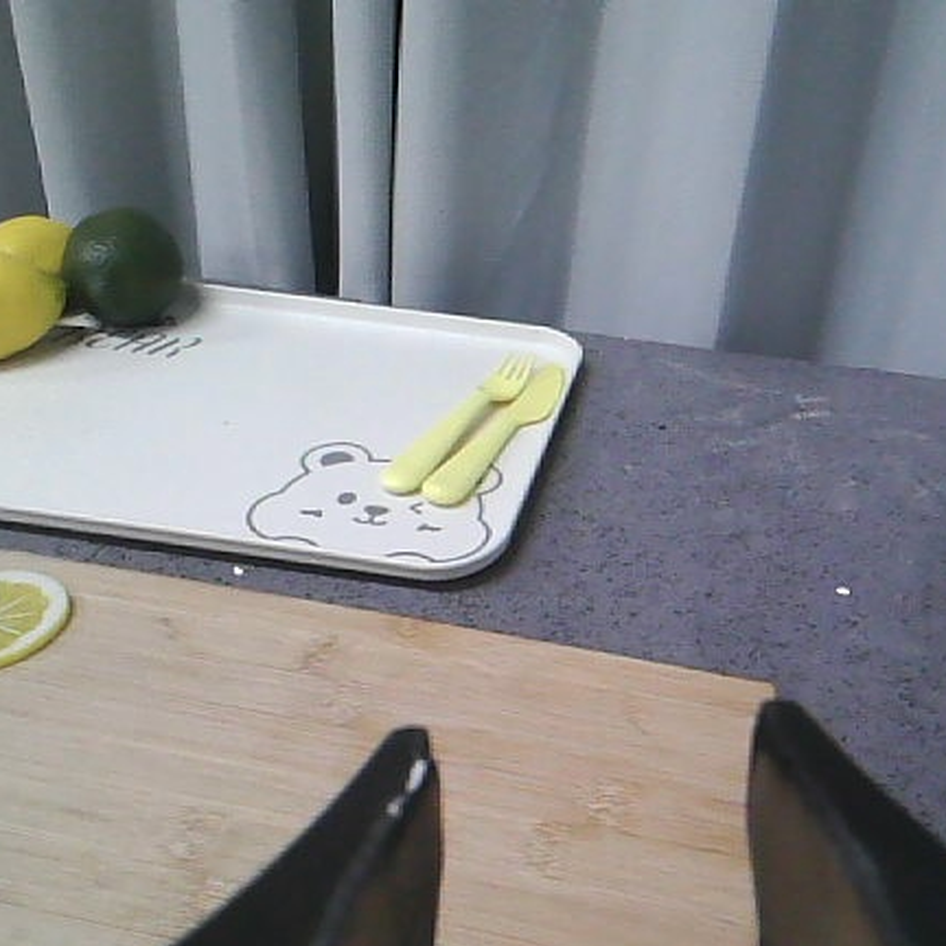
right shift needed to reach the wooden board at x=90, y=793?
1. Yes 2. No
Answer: 2
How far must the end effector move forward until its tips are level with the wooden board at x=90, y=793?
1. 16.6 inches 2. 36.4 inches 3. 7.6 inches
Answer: 3
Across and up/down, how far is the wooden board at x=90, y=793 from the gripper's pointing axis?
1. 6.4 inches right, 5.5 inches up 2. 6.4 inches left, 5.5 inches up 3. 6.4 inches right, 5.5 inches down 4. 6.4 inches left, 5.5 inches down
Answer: 4
